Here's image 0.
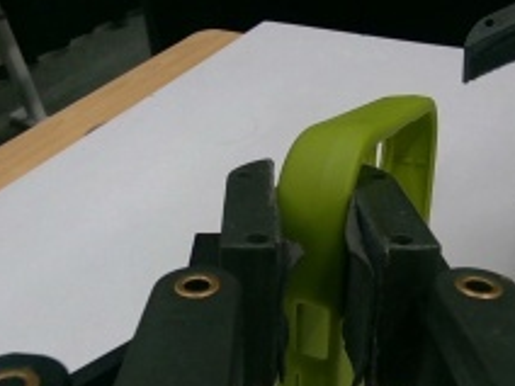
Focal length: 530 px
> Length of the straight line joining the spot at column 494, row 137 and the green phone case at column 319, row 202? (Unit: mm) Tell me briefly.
That's roughly 348 mm.
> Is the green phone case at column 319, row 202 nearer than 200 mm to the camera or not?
Yep
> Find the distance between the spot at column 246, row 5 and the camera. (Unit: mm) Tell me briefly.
1490 mm, roughly.
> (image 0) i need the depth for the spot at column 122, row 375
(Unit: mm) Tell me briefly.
It's about 60 mm away.
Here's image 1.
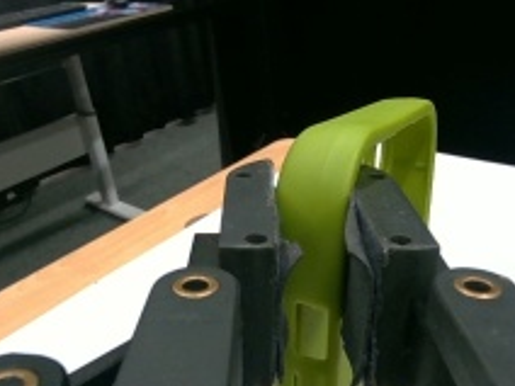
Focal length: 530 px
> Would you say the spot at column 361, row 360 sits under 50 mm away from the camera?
Nope
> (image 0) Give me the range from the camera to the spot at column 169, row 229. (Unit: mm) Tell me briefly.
It's 354 mm away.
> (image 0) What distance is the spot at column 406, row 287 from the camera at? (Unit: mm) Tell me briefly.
I'd estimate 81 mm.
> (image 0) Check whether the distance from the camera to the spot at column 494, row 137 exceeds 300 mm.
Yep
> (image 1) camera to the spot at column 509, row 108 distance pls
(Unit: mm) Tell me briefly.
About 1121 mm.
